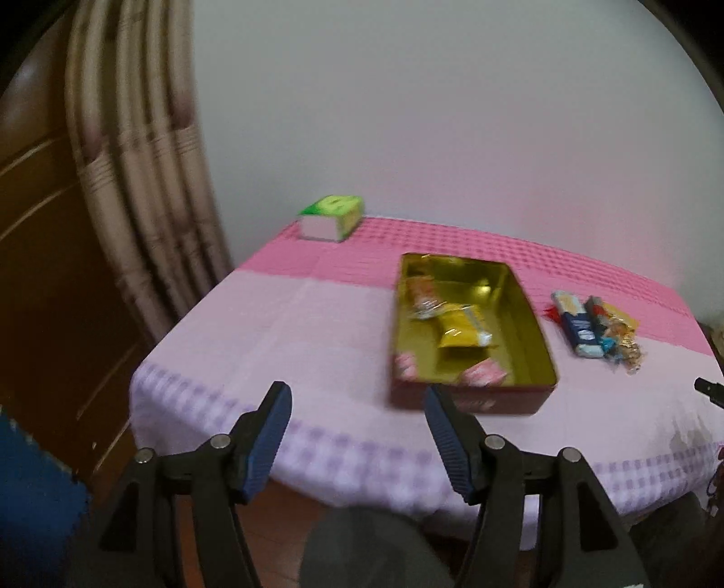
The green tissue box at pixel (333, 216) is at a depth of 21 in.
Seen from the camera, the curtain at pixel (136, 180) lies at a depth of 20 in.
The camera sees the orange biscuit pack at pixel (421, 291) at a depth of 15 in.
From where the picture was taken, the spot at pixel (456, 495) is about 8 in away.
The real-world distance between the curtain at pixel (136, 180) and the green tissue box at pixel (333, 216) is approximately 23 in.
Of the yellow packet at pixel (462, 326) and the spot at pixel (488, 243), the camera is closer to the yellow packet at pixel (462, 326).
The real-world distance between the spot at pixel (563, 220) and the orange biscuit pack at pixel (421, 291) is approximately 18 in.
